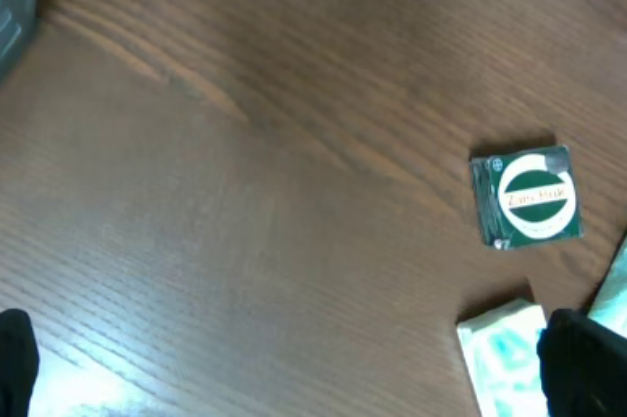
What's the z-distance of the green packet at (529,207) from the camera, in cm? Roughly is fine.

34

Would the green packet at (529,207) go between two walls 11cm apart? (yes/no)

yes

